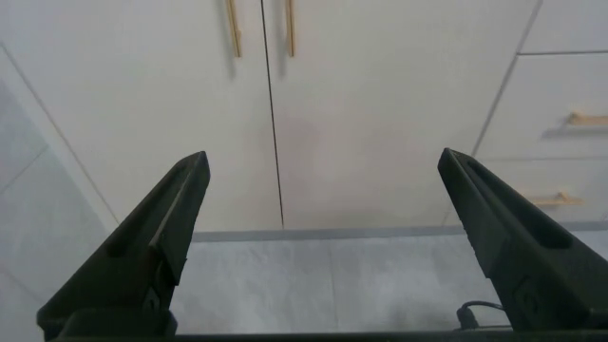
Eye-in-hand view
Which is farther away in this picture, pixel (40, 204) or the grey tiled floor seen at (313, 275)? Answer: The grey tiled floor seen at (313, 275)
Report the depth value at pixel (236, 258). [cm] Answer: 86.8 centimetres
Please tell me the depth of pixel (471, 87) as seen from the camera. [cm] Answer: 53.9 centimetres
Please give distance of the grey tiled floor seen at (313, 275) from pixel (271, 120). [cm] Answer: 45.5 centimetres
Estimate the real-world distance between pixel (452, 275) and pixel (40, 204). [cm] Answer: 94.0 centimetres
